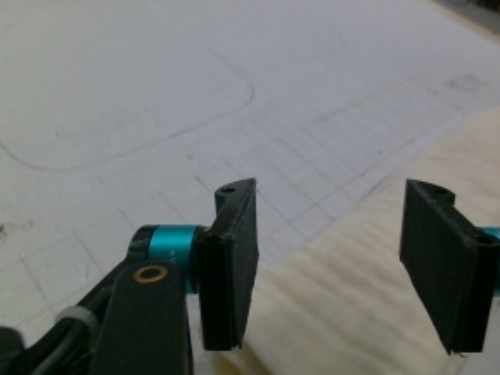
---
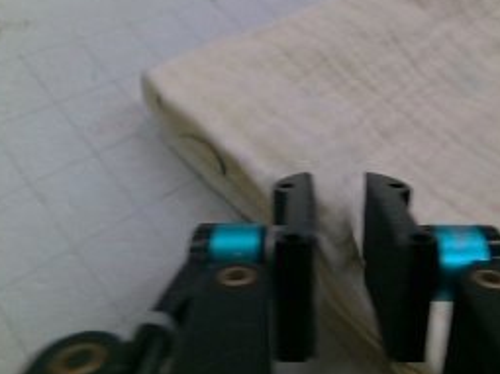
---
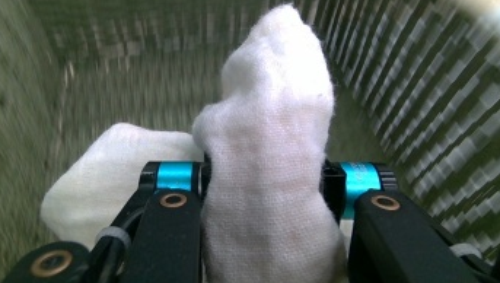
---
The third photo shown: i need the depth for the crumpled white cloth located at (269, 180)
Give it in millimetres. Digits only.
77

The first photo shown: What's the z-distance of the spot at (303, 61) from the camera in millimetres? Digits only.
290

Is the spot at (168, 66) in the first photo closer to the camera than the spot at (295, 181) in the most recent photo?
No.

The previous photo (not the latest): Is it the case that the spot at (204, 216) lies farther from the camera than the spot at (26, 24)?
No.

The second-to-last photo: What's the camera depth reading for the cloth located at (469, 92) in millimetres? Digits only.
174

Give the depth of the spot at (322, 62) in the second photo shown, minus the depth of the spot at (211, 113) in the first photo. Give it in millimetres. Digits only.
-64

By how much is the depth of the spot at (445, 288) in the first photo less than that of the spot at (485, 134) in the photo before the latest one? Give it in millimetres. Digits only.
87

